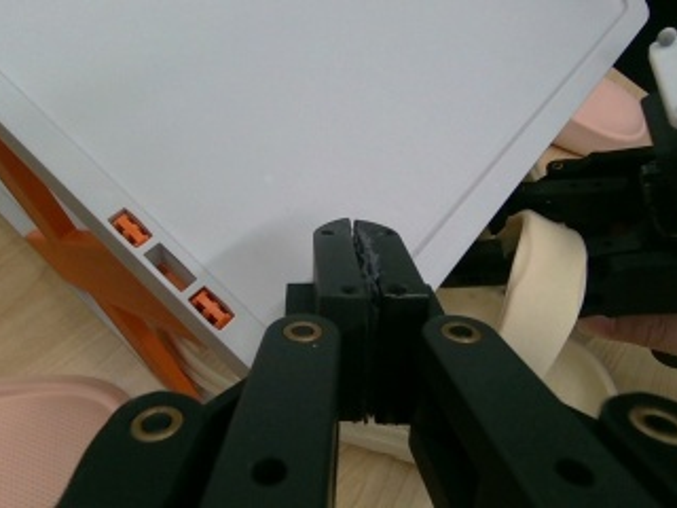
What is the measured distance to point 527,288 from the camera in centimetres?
17.6

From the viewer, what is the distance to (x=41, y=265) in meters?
0.257

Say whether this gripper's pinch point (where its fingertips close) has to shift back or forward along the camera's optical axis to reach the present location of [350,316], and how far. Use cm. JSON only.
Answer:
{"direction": "back", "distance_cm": 3.4}

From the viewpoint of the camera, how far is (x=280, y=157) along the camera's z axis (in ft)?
0.404

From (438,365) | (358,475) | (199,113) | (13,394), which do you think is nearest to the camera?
(438,365)

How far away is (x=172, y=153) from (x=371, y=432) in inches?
7.97

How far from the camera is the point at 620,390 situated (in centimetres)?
32.7

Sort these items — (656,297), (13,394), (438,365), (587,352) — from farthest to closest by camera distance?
1. (587,352)
2. (13,394)
3. (656,297)
4. (438,365)

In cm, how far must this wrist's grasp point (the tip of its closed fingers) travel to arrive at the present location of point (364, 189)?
2.5

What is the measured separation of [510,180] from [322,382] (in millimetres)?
103

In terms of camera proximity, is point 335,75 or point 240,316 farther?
point 335,75

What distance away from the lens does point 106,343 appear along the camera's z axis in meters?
0.248

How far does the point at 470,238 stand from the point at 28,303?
0.243 meters

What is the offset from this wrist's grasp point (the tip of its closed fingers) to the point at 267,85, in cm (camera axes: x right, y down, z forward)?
(-2.3, -5.1, 2.0)

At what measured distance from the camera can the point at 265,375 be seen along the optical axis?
0.205 feet

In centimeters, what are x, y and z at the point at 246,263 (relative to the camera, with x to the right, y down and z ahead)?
(-2.2, 0.2, 10.7)

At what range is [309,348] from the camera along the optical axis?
6.9 centimetres

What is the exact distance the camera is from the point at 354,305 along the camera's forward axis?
77 millimetres

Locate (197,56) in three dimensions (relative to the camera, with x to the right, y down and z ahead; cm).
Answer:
(-4.1, -5.7, 13.0)

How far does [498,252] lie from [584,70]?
7.9cm

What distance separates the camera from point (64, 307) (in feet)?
0.821

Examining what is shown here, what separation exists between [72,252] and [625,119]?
451 mm

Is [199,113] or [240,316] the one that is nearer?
[240,316]

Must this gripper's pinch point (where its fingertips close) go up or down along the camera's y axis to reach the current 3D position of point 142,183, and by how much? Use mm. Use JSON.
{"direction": "up", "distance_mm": 19}

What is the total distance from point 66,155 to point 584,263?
0.179m

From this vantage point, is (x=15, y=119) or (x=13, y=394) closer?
(x=15, y=119)

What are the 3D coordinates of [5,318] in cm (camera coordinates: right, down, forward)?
(-18.3, 3.6, 23.9)
